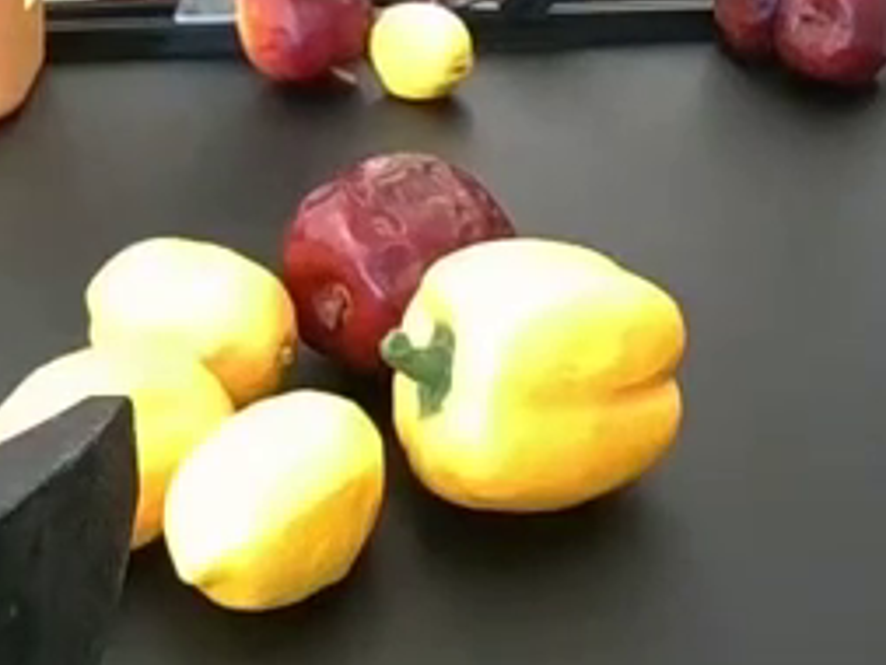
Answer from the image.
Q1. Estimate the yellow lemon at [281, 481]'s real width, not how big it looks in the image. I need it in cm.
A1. 6.2 cm.

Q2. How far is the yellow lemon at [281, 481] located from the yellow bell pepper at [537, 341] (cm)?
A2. 7.6 cm.

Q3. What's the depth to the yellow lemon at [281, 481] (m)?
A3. 0.289 m.

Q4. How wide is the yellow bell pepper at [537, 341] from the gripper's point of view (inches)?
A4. 3.0 in.

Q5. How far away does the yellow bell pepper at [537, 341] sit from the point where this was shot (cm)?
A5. 30.3 cm.

